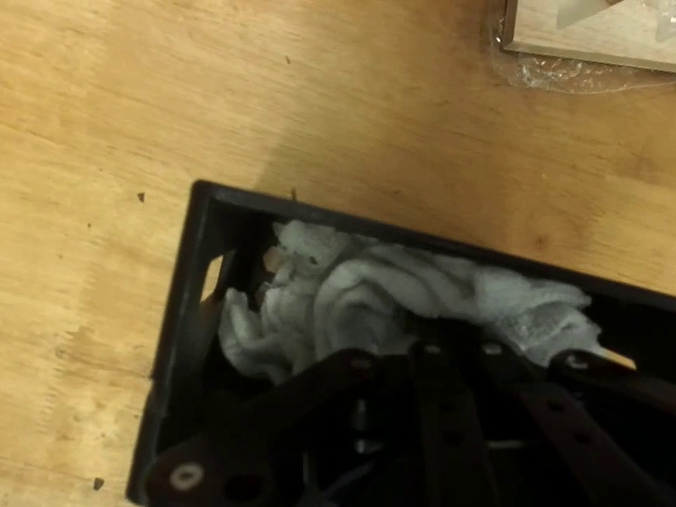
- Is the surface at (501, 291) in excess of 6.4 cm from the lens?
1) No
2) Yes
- 2)
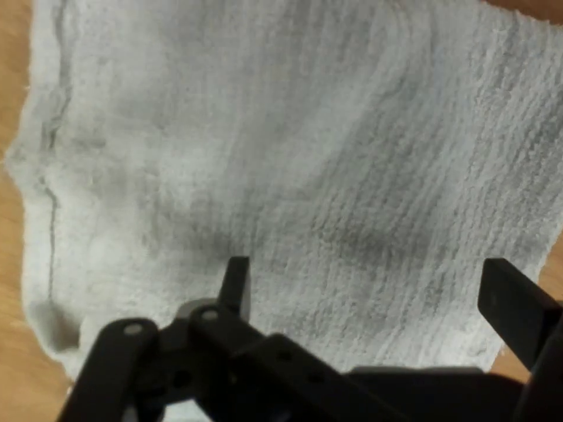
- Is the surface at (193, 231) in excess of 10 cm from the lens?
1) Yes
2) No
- 1)
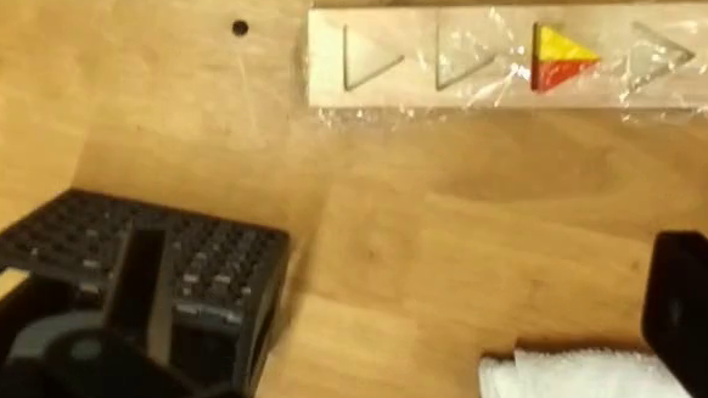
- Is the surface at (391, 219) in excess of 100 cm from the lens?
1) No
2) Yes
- 1)
